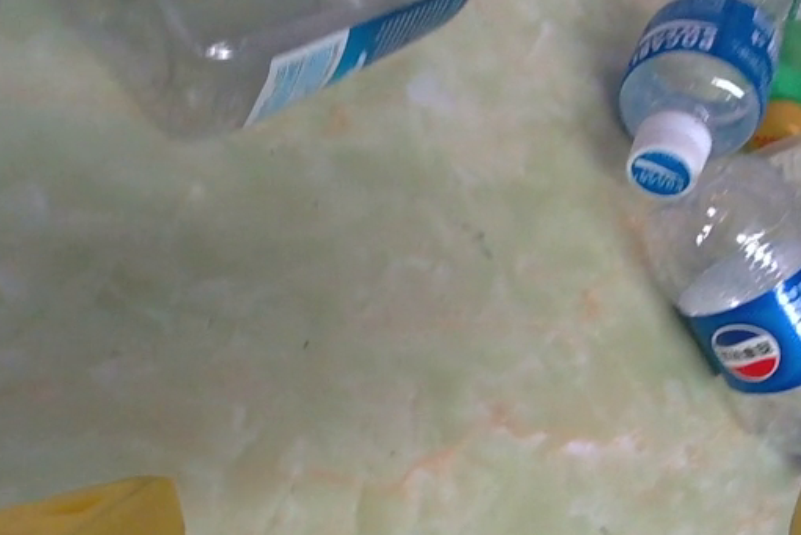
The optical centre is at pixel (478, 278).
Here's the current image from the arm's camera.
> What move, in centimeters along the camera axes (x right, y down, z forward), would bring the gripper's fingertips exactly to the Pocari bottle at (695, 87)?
(8.9, -10.9, 15.8)
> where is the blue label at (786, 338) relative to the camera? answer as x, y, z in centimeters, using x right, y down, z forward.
(11.9, 2.3, 23.7)
